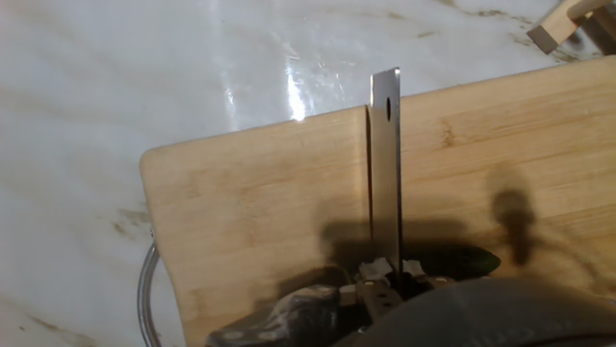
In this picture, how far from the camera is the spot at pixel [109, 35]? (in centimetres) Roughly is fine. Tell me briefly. The distance between the lens and the spot at pixel [109, 35] is 30 centimeters.
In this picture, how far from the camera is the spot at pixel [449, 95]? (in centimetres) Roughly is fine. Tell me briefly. Measured from the camera, the spot at pixel [449, 95] is 29 centimeters away.
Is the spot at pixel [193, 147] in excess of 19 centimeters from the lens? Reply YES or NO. YES
